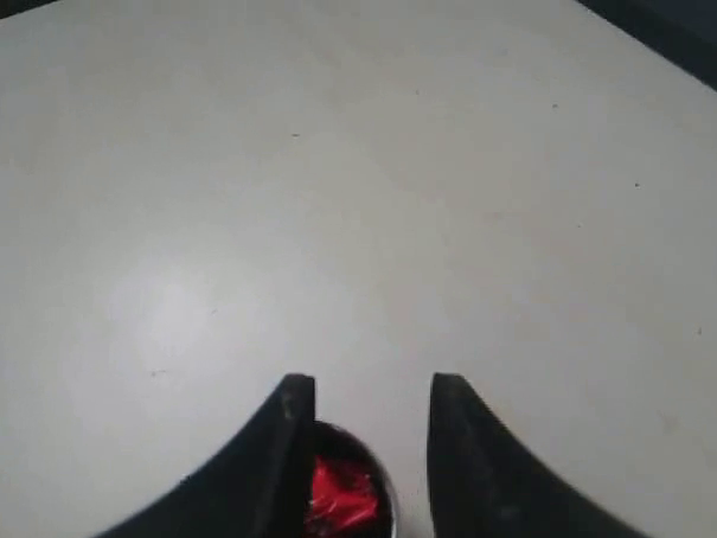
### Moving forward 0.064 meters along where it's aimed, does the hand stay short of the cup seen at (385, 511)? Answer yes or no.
no

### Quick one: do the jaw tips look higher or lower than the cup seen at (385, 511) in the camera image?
higher

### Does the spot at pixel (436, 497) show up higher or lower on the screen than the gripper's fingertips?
lower

